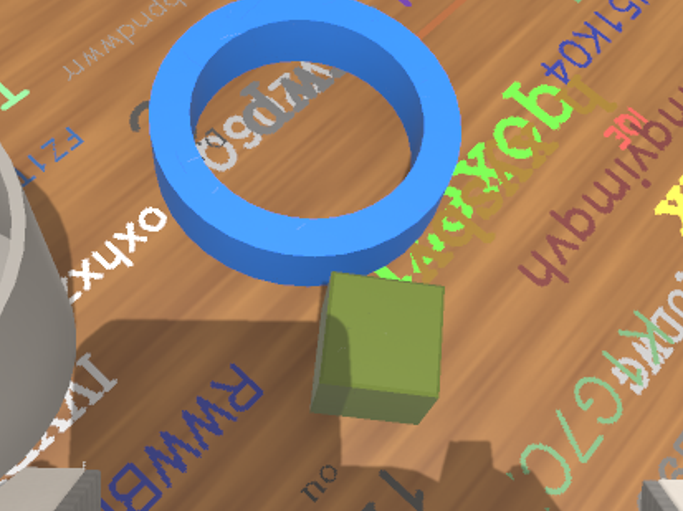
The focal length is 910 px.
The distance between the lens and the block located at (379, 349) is 254 mm.
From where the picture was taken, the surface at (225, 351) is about 284 mm away.
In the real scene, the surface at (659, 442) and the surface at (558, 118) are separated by 121 mm, point to point.
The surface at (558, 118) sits 334 mm from the camera.
